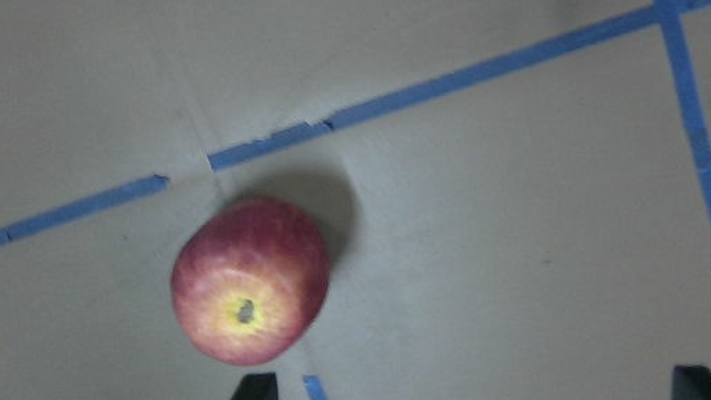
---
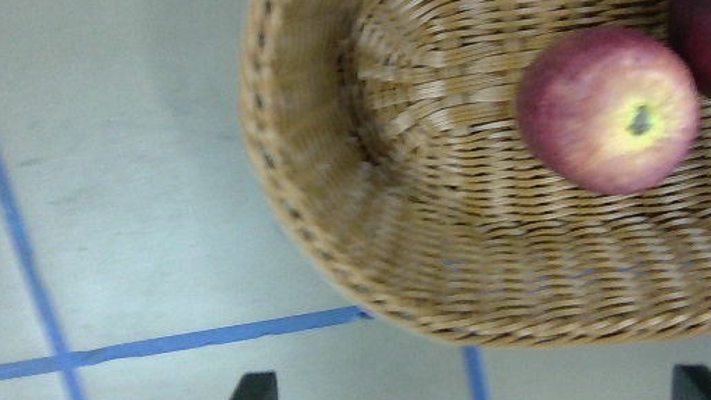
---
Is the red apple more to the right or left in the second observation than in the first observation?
Right
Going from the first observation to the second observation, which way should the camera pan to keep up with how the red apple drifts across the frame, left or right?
Right
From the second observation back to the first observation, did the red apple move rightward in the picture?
No
